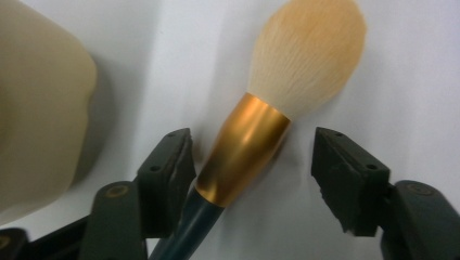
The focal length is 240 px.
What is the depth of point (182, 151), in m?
0.08
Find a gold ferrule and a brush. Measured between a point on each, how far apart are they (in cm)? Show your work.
Gold ferrule: pixel (254, 127), depth: about 9.1 cm
Brush: pixel (308, 46), depth: about 8.1 cm
Offset in the image plane: about 3.3 cm
Depth offset = 9.1 - 8.1 = 1.0 cm
Straight-line distance = sqrt(offset in the image plane^2 + depth offset^2) = sqrt(3.3^2 + 1.0^2) = 3.4 cm
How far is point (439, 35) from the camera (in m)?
0.12
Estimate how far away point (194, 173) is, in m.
0.10
